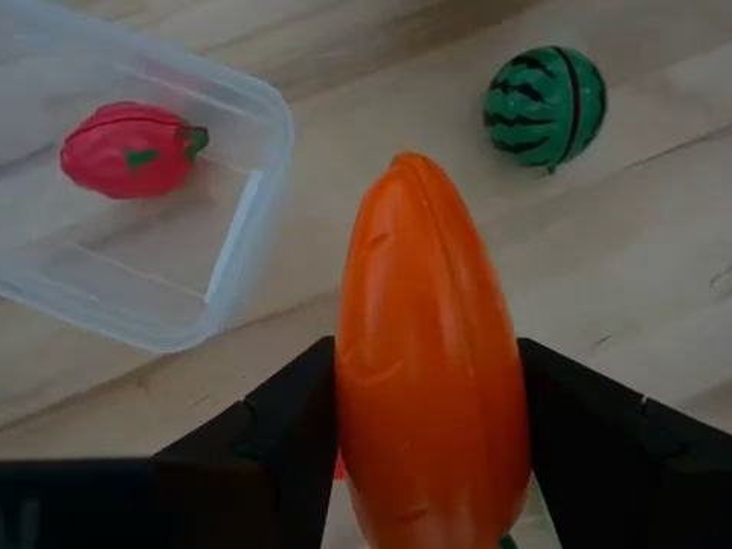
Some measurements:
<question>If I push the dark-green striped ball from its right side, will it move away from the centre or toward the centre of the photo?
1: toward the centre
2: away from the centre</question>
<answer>1</answer>
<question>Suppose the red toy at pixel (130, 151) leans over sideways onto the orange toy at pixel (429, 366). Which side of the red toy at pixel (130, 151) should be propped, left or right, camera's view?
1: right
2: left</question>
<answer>1</answer>
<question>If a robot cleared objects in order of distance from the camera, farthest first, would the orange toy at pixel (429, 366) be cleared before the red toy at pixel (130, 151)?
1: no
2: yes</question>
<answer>1</answer>
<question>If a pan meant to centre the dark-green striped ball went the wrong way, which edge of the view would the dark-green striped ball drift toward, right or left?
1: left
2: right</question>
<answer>2</answer>
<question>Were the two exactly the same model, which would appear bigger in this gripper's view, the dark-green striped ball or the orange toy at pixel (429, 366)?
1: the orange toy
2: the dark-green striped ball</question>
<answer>1</answer>
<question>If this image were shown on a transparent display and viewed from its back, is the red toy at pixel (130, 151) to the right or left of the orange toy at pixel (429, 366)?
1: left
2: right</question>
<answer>2</answer>
